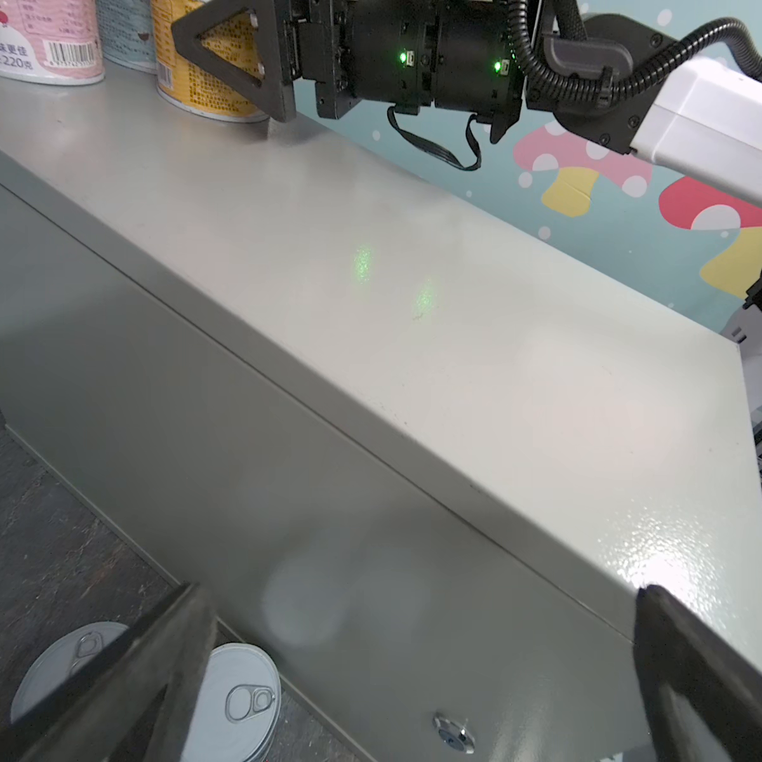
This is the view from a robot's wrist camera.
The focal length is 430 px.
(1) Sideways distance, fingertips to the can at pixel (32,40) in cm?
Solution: 21.2 centimetres to the left.
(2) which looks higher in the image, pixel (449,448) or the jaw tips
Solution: Pixel (449,448).
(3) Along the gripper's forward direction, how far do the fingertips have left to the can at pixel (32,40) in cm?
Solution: ~22.9 centimetres.
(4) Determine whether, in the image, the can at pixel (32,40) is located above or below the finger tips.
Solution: Above.
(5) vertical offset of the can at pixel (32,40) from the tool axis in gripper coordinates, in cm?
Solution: 13.3 centimetres up.
